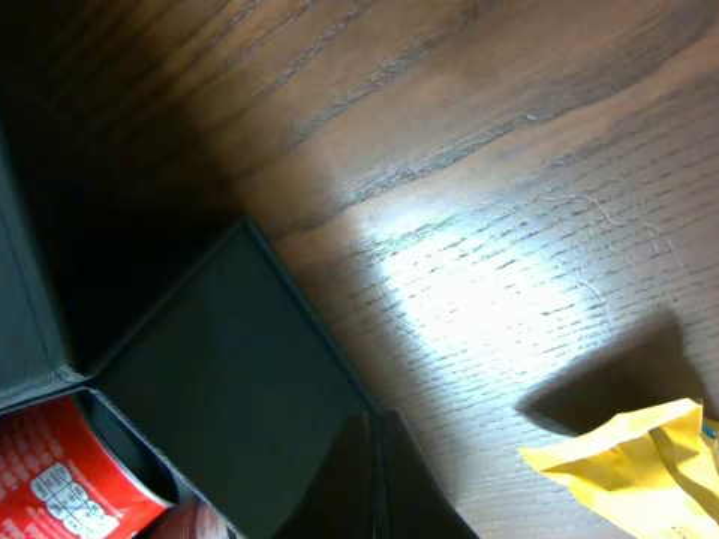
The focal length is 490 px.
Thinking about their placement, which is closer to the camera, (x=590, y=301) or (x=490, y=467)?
(x=590, y=301)

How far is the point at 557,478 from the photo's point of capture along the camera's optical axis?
0.599ft

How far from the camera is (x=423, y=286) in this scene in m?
0.17

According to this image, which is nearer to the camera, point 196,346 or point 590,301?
point 196,346

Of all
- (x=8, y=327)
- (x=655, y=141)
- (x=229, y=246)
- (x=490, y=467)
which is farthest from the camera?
(x=490, y=467)

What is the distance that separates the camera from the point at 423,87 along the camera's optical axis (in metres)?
0.13

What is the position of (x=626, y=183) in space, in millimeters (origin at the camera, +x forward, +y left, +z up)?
(135, -76, 24)

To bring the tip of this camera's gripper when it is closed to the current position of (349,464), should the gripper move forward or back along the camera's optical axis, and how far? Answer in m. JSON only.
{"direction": "back", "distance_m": 0.024}

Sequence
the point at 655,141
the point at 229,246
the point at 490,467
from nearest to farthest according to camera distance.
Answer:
the point at 655,141, the point at 229,246, the point at 490,467

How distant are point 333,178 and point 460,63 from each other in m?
0.05

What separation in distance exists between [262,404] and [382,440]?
0.262ft

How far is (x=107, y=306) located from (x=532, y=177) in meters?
0.13

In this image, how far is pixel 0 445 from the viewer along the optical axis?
0.15 metres

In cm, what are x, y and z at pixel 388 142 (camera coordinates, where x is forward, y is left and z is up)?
(14.4, -0.9, 3.8)

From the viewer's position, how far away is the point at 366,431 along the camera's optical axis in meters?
0.08

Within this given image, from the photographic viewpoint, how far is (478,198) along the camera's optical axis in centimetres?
14.8

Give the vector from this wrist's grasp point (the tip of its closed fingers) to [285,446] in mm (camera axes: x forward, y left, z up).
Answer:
(60, 25, -22)

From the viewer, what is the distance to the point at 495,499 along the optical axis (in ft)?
0.74

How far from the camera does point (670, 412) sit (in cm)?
15.1

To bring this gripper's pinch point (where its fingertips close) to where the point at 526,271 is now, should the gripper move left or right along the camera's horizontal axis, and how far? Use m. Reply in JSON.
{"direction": "right", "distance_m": 0.053}

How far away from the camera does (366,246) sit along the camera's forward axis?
0.543 ft

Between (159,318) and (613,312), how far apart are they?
5.48 inches

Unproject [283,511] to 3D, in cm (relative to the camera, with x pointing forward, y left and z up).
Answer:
(14.7, 2.3, -7.3)

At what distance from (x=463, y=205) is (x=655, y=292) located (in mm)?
67

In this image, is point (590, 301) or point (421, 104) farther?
point (590, 301)

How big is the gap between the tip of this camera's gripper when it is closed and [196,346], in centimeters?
6.2

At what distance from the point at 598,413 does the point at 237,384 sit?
0.444ft
